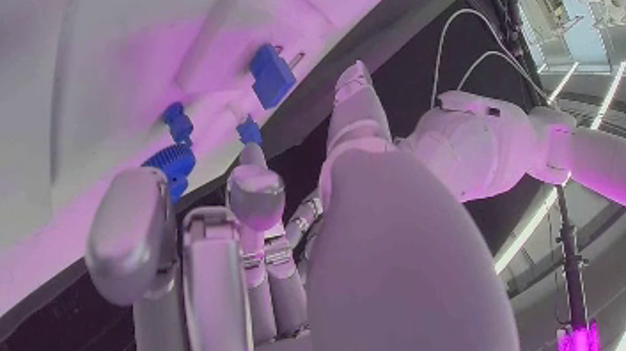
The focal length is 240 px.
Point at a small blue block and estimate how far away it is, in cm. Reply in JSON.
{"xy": [272, 75], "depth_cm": 13.0}
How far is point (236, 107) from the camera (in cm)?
18.1
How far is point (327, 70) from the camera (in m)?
0.307
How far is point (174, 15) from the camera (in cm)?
7.4
